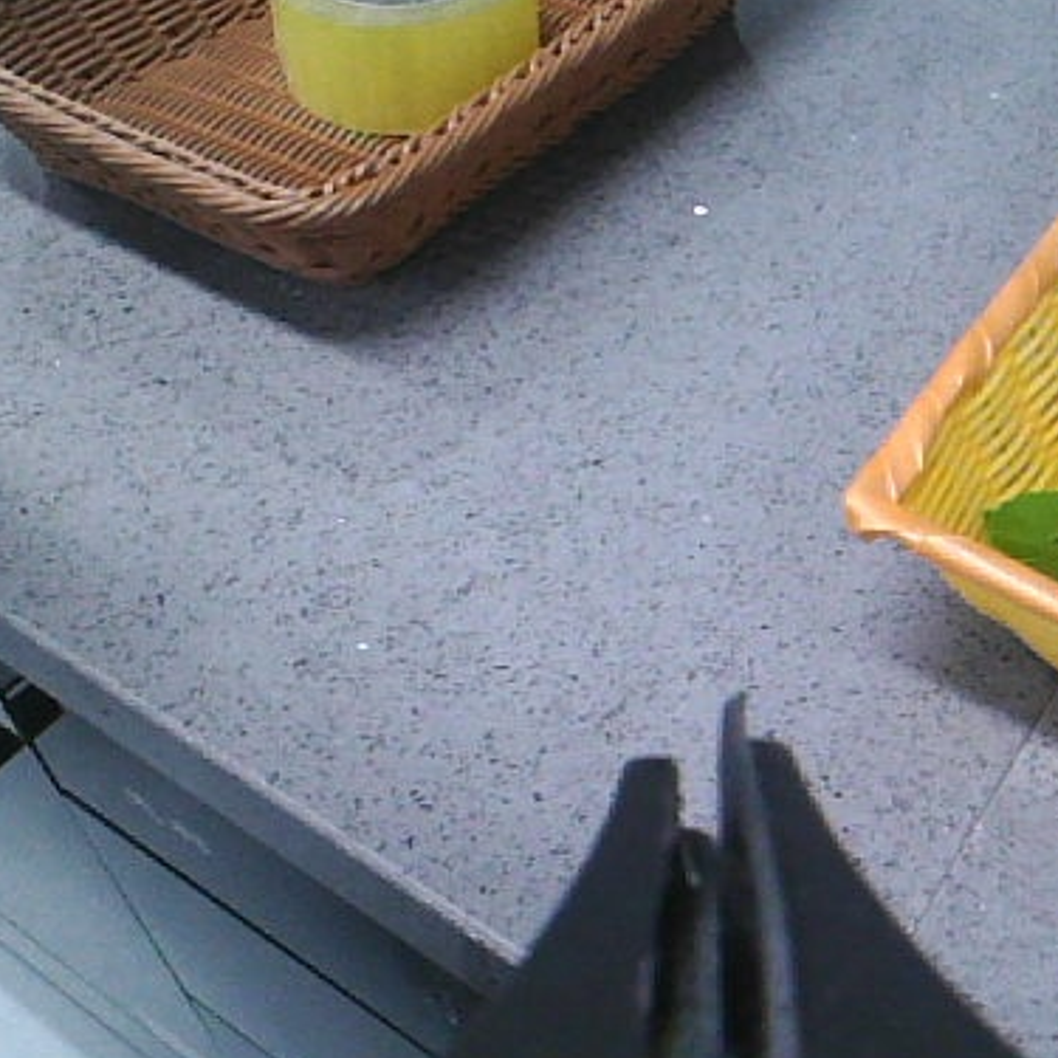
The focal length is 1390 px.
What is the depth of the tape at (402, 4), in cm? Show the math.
Physical size ~ 10.5 cm
Edges: (274, 24), (536, 9)
Apparent size = sqrt((536 - 274)**2 + (24 - 9)**2) = 262 px
Distance = focal length * physical size / apparent size = 1390 * 10.5 / 262 = 55.7 cm
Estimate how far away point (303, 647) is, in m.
0.410
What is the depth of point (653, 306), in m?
0.519
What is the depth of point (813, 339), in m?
0.505
